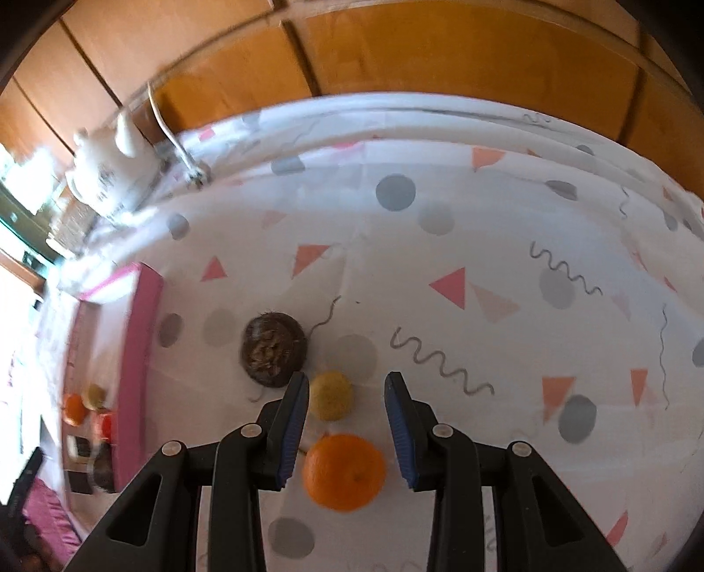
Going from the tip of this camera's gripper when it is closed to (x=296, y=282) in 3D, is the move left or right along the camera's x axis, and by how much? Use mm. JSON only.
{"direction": "left", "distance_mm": 36}

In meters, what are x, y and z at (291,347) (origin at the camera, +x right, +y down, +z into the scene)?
(-0.030, 0.023, 0.147)

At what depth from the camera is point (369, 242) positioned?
18.5 cm

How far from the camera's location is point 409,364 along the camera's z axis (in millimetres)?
148

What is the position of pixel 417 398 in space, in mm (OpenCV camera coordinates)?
(39, 51, 139)

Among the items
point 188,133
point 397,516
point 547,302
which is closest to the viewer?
point 397,516

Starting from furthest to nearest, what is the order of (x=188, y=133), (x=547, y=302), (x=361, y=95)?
(x=188, y=133)
(x=361, y=95)
(x=547, y=302)

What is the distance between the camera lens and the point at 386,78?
215 millimetres

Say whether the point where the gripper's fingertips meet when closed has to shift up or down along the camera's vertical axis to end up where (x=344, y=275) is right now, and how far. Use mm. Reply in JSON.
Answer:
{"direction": "up", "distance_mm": 57}

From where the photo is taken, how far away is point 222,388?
0.165 metres

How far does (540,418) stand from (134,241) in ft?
1.387

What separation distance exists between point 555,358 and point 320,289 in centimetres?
16.0

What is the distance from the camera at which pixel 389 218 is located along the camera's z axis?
0.617 feet

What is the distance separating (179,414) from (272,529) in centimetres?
10.6

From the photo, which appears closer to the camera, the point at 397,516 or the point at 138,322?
the point at 397,516

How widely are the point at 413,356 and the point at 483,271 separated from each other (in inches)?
2.87

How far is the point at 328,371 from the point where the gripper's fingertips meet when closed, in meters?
0.018

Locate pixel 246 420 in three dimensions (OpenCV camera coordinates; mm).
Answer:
(-64, 72, 152)

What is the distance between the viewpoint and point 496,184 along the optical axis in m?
0.163

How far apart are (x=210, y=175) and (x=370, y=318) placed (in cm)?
27.4

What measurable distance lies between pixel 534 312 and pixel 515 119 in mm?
210

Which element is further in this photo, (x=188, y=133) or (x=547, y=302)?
(x=188, y=133)

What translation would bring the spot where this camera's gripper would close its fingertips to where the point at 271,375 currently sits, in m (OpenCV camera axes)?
(-0.043, 0.002, 0.015)

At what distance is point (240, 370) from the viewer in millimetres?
167

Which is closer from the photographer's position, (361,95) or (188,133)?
(361,95)

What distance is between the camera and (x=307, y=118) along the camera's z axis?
25.6 cm

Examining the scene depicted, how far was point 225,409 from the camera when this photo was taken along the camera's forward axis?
0.158 metres
